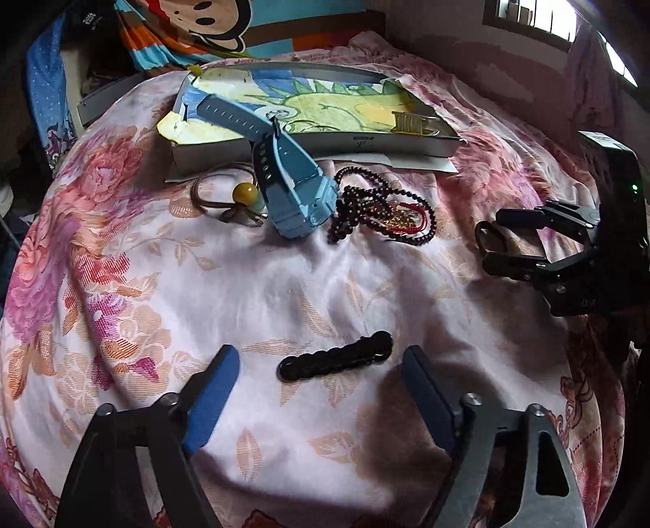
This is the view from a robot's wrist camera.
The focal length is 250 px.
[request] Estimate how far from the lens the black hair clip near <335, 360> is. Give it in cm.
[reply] 11.7
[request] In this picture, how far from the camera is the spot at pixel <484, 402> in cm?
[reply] 6.3
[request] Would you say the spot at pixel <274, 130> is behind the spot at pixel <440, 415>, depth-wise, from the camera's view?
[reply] Yes.
